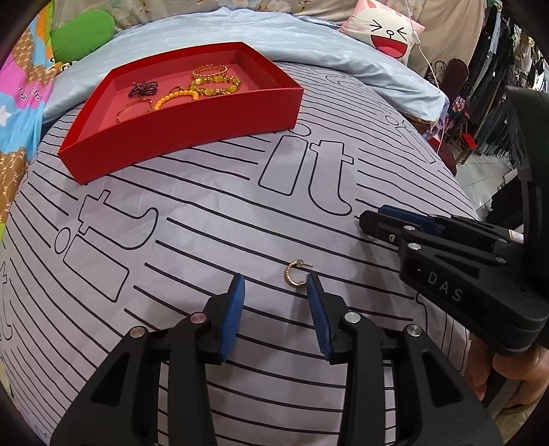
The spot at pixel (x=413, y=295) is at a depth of 13.8 cm.
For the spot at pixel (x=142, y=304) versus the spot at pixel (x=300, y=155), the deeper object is the spot at pixel (x=300, y=155).
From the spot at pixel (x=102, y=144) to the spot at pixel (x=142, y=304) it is 13.6 cm.
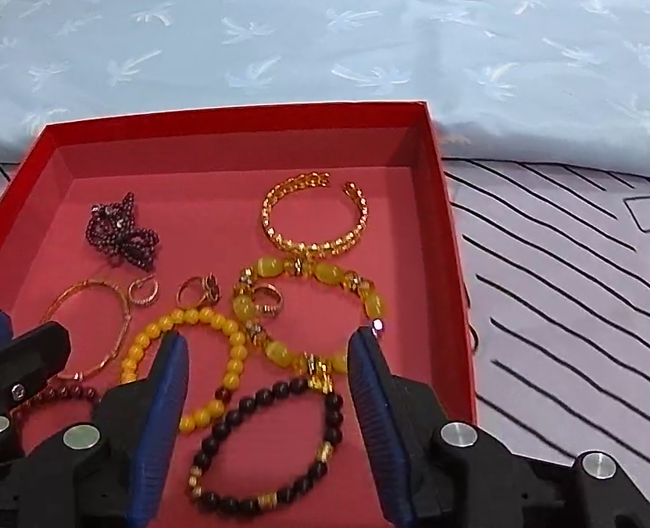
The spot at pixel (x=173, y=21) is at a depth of 36.4 cm.
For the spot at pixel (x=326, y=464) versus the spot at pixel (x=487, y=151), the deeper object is the spot at pixel (x=487, y=151).
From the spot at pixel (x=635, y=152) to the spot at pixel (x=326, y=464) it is 26.1 cm.
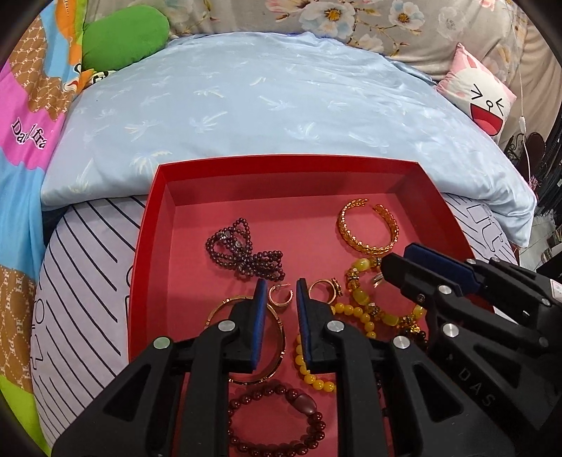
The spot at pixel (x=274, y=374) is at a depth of 11.6 cm.
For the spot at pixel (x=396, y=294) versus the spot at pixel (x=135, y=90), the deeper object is the spot at pixel (x=135, y=90).
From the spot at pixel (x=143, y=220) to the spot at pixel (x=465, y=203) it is 38.6 cm.
